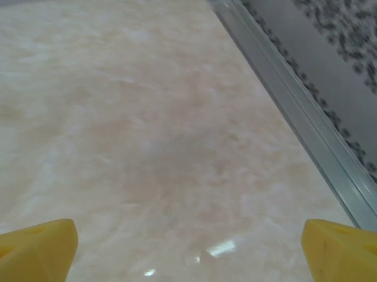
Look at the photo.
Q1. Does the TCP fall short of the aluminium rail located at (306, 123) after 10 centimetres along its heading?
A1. yes

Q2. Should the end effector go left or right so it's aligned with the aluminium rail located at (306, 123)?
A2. Right, I think.

